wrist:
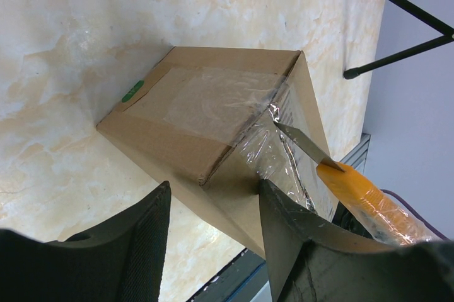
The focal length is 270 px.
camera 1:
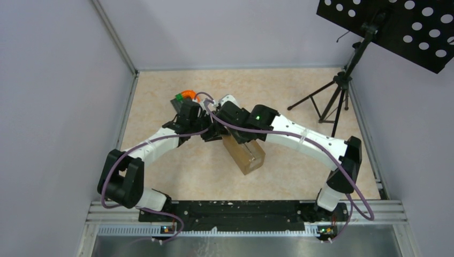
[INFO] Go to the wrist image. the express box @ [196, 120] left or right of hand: left
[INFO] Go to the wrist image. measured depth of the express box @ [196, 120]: 15 cm
